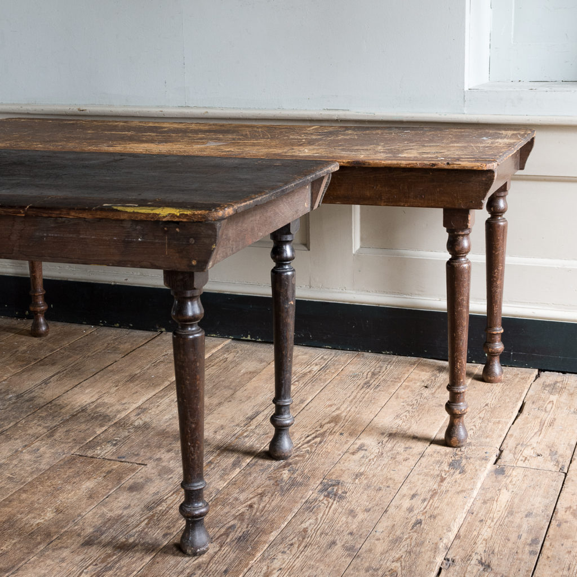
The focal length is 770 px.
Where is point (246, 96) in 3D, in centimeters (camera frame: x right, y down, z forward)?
(-16, -73, 292)

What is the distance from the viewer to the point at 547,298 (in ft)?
8.98

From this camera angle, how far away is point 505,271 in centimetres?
277

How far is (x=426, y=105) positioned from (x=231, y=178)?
49.4 inches

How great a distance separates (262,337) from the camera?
10.2ft

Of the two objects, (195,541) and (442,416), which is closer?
(195,541)

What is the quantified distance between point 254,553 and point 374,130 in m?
1.43

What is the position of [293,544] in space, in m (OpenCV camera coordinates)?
(0.01, 0.58, 1.76)

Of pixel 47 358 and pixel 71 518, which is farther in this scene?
pixel 47 358

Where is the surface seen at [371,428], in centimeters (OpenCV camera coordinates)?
(25, 42, 234)

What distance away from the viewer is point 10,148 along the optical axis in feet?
7.21

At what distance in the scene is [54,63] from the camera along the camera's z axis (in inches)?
124

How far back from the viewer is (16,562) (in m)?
1.70

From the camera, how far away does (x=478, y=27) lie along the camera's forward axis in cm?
268

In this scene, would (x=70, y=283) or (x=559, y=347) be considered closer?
(x=559, y=347)

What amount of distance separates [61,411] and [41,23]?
5.32ft

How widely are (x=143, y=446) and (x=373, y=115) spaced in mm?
1391

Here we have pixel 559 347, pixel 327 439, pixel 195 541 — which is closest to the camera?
pixel 195 541

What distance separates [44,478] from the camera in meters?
2.08

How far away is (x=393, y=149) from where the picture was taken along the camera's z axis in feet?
7.11

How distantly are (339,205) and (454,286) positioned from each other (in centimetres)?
95

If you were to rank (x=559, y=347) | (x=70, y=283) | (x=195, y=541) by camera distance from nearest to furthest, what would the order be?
(x=195, y=541) → (x=559, y=347) → (x=70, y=283)

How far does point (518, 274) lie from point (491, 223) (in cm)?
36
